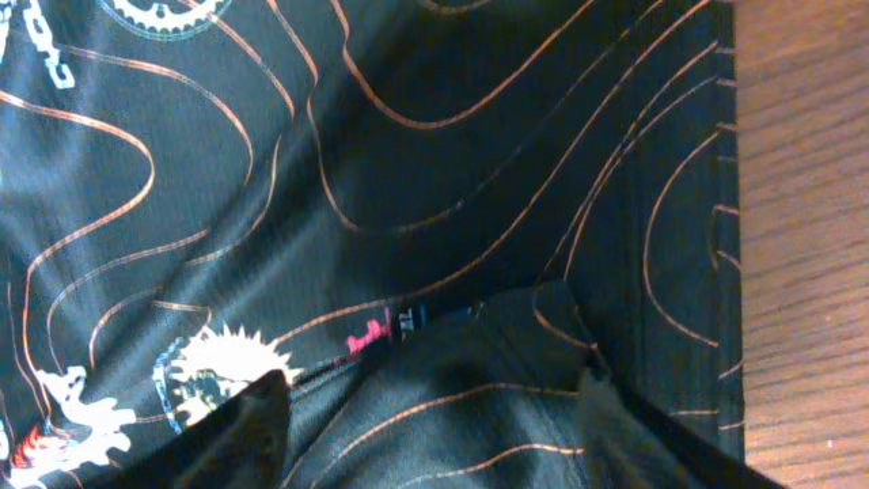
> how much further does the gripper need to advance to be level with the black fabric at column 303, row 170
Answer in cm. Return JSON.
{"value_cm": 3.1}
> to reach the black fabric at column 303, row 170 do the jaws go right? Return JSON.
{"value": false}
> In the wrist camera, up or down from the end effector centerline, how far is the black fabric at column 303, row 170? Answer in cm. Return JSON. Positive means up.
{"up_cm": 4.3}
